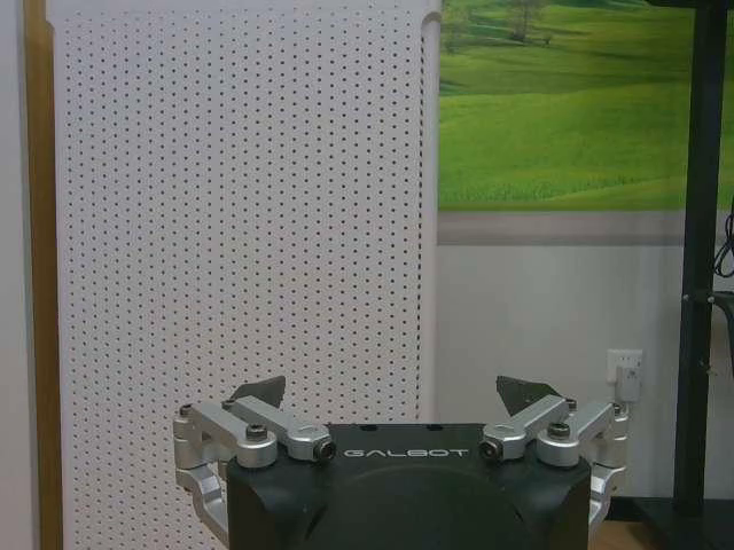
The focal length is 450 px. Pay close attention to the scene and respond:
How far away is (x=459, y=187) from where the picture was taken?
3.690 ft

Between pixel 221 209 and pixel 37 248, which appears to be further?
pixel 37 248

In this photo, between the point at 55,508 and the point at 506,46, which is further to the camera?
the point at 506,46

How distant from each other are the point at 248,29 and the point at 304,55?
86 millimetres

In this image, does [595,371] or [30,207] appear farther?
[595,371]

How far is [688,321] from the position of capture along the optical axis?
97.0cm

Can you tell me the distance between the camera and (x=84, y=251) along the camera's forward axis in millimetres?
645

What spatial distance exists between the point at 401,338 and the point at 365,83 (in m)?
0.349

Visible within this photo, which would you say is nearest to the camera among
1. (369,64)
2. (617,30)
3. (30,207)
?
(369,64)

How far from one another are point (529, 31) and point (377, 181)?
0.775 meters

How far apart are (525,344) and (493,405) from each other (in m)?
0.174

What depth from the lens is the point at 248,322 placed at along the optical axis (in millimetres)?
634

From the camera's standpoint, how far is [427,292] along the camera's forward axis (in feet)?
2.053

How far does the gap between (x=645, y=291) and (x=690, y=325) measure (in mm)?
155

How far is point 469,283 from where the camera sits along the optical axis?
3.729 feet

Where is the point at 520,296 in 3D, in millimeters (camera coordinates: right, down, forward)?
(382, 35, 1128)

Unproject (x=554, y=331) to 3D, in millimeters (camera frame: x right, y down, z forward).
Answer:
(468, 124, 1125)

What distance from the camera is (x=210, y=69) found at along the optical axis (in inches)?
24.37

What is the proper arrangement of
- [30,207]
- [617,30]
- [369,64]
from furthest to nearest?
[617,30], [30,207], [369,64]

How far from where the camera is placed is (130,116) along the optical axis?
24.83 inches

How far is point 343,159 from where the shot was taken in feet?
2.011

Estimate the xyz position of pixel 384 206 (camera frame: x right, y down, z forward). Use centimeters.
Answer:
(2.4, -10.2, 61.3)

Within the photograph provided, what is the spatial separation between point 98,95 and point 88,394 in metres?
0.429
